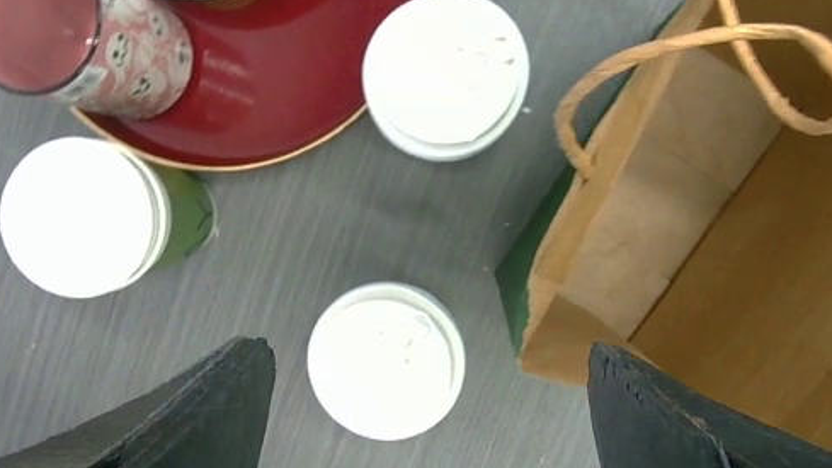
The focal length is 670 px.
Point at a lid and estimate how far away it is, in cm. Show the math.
Pixel: (79, 216)
Edge pixels: (35, 148), (119, 287)
Apparent size = √((119 − 35)² + (287 − 148)²) = 162 px
Real size ≈ 8.8 cm
Depth = focal length × real size ÷ apparent size = 670 × 8.8 ÷ 162 = 36.4 cm
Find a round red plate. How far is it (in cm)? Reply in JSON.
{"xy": [276, 84], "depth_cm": 47.4}
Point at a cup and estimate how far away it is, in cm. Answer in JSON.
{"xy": [53, 26], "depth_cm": 36.3}
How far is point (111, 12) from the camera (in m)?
0.370
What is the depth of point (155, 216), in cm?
37.3
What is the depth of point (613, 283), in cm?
46.7
